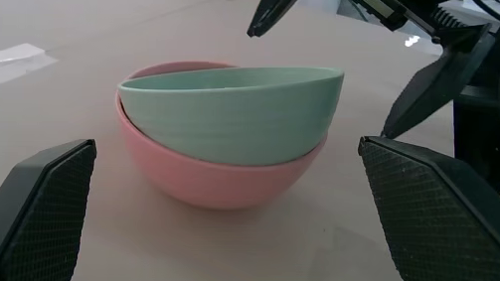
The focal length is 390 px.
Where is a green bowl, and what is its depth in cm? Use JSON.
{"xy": [240, 115], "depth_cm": 18.7}
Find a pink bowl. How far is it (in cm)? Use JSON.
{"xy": [200, 184], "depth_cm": 20.8}
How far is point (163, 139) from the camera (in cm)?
20.5
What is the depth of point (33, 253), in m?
0.065
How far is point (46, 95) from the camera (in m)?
0.349
